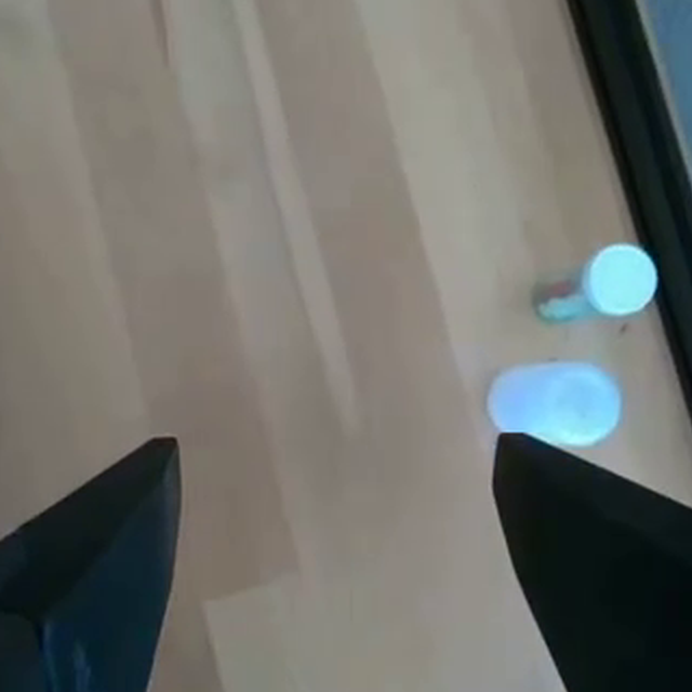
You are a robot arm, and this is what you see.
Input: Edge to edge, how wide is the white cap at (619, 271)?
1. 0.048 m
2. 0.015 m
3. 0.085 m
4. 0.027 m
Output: 4.
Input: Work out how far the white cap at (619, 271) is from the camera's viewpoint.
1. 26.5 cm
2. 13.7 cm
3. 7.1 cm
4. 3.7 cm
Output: 1.
